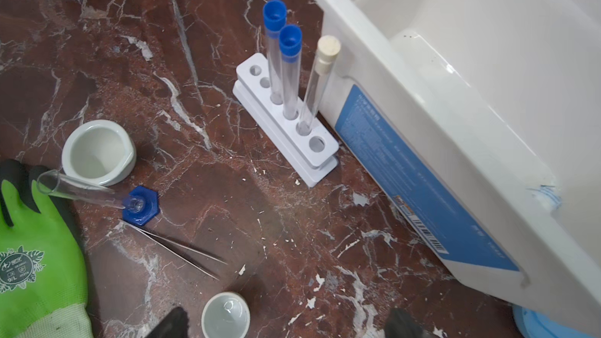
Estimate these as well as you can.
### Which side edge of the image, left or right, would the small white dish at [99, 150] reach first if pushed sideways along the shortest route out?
left

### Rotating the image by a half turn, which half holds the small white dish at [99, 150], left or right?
right

